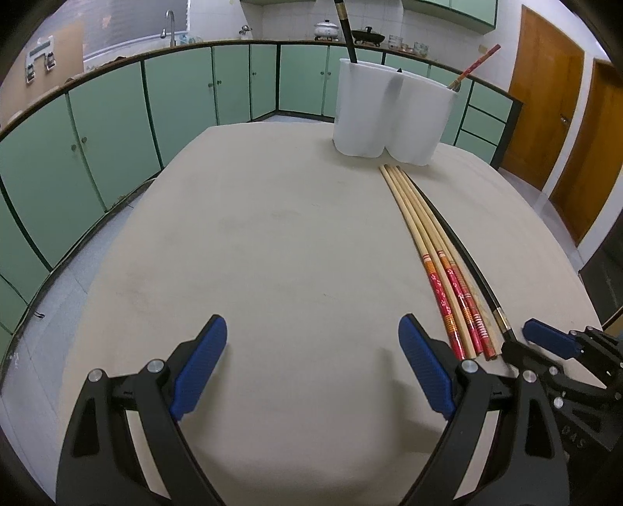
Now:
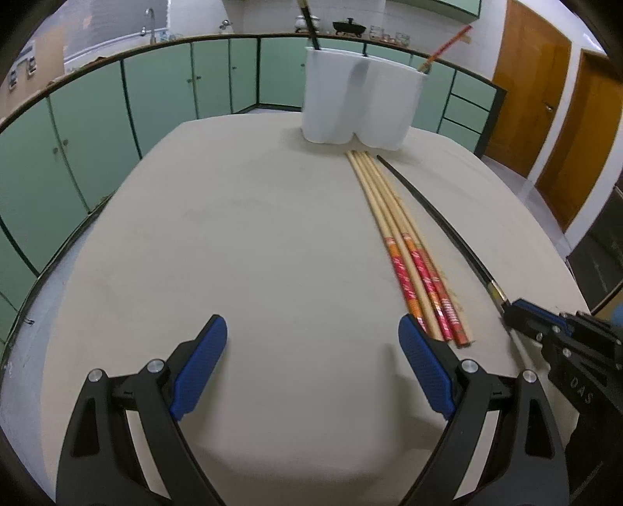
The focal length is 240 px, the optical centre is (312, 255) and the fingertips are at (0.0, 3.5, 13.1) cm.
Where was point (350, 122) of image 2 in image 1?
[383, 136]
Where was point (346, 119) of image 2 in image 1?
[379, 133]
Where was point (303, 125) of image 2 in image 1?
[335, 137]
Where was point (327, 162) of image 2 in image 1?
[359, 175]
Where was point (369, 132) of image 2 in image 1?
[400, 147]
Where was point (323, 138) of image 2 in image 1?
[356, 151]
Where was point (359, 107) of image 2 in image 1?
[392, 122]
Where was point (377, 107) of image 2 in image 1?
[409, 122]
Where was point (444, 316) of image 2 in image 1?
[476, 330]
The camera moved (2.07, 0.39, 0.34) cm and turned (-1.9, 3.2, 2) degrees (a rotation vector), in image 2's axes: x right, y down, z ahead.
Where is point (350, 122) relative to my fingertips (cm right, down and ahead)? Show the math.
Same point in image 1: (383, 136)
Lens distortion: too large to triangulate
Depth ≈ 26.1 cm
Right of the camera ≈ 4.7 cm
Down from the camera ≈ -16.5 cm
From the fingertips = (right, down, depth) - fingertips = (4.7, -16.5, 26.1) - (0.0, 3.5, 13.1) = (4.7, -20.0, 13.0) cm
Between the fingers? no
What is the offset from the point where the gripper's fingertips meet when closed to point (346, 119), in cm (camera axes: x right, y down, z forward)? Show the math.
Same point in image 1: (379, 133)
Lens distortion: too large to triangulate
Depth ≈ 25.5 cm
Right of the camera ≈ 4.1 cm
Down from the camera ≈ -16.5 cm
From the fingertips = (right, down, depth) - fingertips = (4.1, -16.5, 25.5) - (0.0, 3.5, 13.1) = (4.1, -20.0, 12.4) cm
Between the fingers? no
